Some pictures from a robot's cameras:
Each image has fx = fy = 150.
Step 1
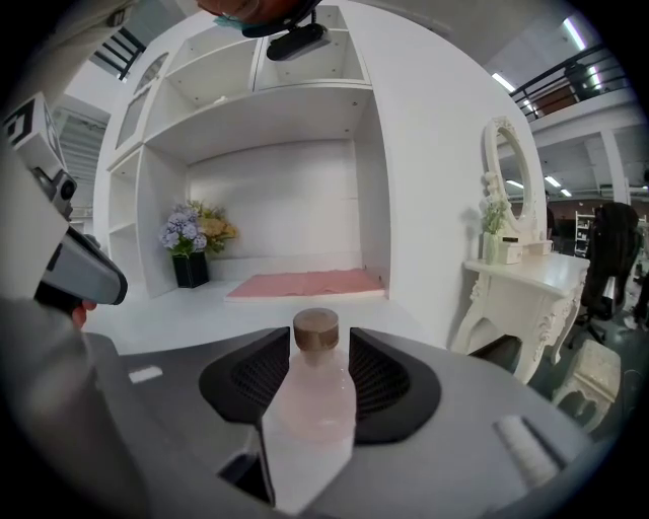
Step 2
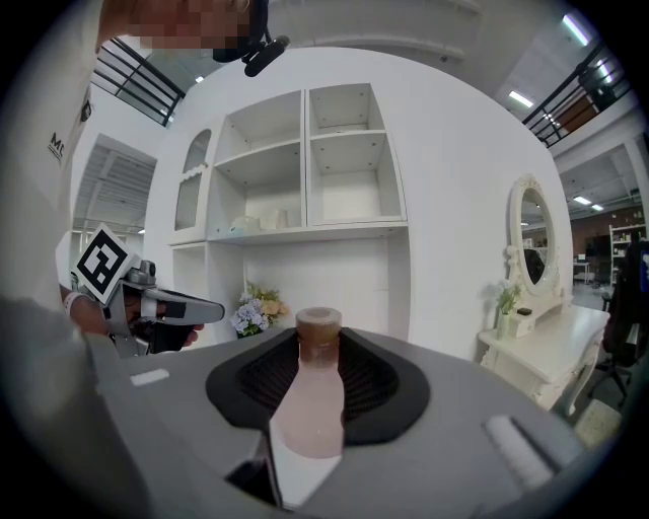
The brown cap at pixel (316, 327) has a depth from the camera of 9.9 cm.
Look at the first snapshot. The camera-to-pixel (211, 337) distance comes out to 21.3 cm.
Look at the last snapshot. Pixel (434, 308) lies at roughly 57.7 cm from the camera.
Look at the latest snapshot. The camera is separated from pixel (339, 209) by 65.6 cm.
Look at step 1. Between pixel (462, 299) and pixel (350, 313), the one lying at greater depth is pixel (462, 299).
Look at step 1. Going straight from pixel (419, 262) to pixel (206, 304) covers 72.4 cm.
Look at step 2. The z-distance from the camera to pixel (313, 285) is 67.7 cm.
